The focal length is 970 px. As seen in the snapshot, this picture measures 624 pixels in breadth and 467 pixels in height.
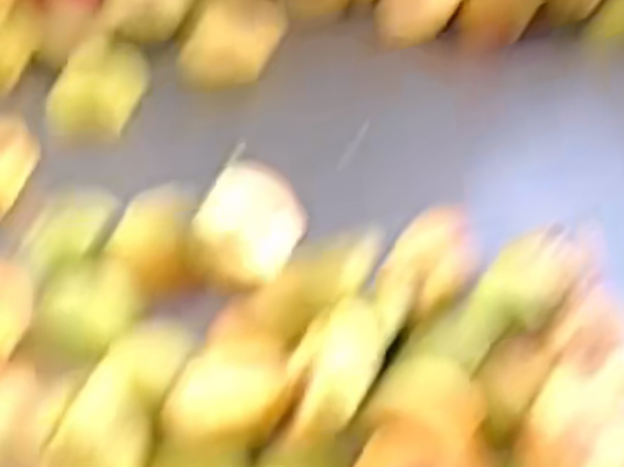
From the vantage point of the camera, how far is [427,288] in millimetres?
539

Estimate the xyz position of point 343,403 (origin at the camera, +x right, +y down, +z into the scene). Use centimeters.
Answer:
(1.5, 8.3, 47.8)

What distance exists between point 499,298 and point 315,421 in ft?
0.404

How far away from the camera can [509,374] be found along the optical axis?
513mm

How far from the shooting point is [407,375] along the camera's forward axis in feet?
1.609

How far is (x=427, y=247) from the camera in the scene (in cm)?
54.4

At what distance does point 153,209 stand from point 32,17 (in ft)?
0.675

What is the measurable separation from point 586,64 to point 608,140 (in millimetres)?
72

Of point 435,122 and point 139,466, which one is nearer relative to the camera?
point 139,466

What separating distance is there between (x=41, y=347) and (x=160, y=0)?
0.310m

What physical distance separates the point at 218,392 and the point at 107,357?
0.066 metres

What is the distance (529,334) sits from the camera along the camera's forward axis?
518mm

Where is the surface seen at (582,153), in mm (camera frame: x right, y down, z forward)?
(194, -58, 717)

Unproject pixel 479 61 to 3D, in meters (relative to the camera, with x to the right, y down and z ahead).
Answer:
(0.125, -0.129, 0.737)

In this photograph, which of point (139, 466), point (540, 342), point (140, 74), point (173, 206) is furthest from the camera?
point (140, 74)

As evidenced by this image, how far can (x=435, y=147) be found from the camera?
2.363 feet

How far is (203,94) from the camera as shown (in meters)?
0.704

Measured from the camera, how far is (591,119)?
2.374ft

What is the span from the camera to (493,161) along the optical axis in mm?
727

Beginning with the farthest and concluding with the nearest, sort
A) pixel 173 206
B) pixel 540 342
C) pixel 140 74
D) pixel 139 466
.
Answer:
pixel 140 74 > pixel 173 206 > pixel 540 342 > pixel 139 466

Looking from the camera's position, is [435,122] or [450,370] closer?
[450,370]

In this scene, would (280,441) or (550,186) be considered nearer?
(280,441)

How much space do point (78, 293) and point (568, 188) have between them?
0.364m
